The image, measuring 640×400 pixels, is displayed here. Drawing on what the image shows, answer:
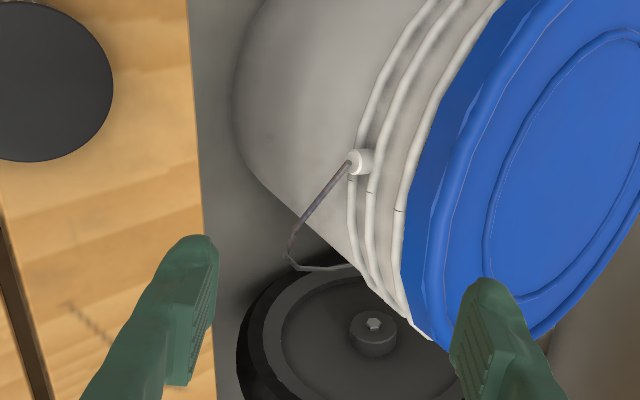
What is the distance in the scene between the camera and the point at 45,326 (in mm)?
245

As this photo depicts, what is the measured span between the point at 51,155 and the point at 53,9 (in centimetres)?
5.2

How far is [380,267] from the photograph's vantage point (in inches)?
12.40

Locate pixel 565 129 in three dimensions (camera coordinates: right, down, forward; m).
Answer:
(0.142, -0.041, 0.300)

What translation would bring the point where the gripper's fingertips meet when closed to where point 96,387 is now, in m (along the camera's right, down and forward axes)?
(-0.049, 0.002, -0.071)

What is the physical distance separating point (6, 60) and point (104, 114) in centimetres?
3.7

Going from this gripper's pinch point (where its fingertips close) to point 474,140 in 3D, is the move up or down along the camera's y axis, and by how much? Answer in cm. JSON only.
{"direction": "up", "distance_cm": 6.2}

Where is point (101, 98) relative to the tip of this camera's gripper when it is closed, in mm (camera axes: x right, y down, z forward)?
(-88, -73, 23)

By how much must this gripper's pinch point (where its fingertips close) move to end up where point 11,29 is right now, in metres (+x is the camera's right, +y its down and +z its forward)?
(-0.107, -0.090, -0.003)

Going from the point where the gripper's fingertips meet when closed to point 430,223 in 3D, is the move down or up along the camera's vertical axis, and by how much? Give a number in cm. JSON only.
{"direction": "up", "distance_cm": 2.3}

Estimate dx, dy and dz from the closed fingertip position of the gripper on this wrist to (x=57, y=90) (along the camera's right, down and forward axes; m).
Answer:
(-0.099, -0.074, 0.013)

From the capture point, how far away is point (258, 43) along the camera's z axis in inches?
15.69

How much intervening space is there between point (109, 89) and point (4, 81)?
0.113 feet

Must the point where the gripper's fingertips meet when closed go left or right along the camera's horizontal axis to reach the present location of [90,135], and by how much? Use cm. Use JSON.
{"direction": "left", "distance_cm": 9.4}

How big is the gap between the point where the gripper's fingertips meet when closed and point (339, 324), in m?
0.330

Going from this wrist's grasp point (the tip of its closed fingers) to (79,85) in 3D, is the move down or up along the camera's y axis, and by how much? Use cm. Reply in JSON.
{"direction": "up", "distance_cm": 7.6}

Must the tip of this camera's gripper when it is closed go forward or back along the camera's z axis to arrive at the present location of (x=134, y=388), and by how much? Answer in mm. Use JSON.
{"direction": "back", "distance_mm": 69}

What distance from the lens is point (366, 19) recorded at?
1.040 ft

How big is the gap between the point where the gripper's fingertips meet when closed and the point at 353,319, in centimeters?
31.1

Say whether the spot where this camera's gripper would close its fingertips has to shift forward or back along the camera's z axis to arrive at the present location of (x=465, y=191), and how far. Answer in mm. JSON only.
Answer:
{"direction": "forward", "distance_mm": 88}
